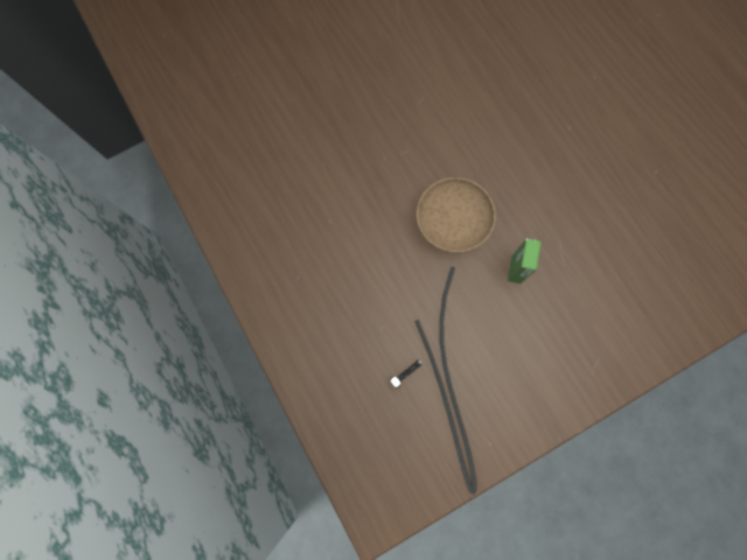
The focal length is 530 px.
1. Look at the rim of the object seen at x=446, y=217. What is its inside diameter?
78 millimeters
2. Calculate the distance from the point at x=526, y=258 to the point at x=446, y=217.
108 millimeters
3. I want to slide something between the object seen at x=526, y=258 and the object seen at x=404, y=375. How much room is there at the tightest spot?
125 millimeters
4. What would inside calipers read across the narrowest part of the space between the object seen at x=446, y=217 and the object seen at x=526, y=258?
31 millimeters
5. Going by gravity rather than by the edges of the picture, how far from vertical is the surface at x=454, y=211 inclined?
90 degrees
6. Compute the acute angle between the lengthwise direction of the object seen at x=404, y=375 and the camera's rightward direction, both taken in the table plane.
38 degrees
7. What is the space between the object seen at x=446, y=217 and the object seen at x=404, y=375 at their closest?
114 millimeters
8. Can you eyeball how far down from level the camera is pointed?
77 degrees
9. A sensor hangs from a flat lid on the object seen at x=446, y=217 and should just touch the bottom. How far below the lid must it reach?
17 millimeters
